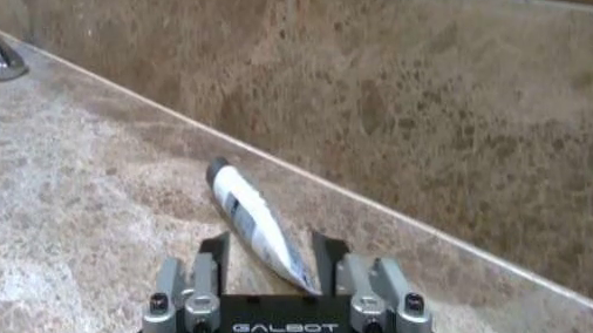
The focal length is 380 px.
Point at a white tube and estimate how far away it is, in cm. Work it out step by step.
Location: (253, 221)
Edges: (244, 243), (277, 219)
Apparent size = sqrt((277 - 244)^2 + (243 - 219)^2) = 41 px
True size ≈ 2.6 cm
Distance from the camera = focal length * true size / apparent size = 380 * 2.6 / 41 = 24.1 cm
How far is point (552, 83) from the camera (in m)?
0.21
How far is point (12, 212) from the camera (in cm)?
27.7
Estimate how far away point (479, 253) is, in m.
0.25
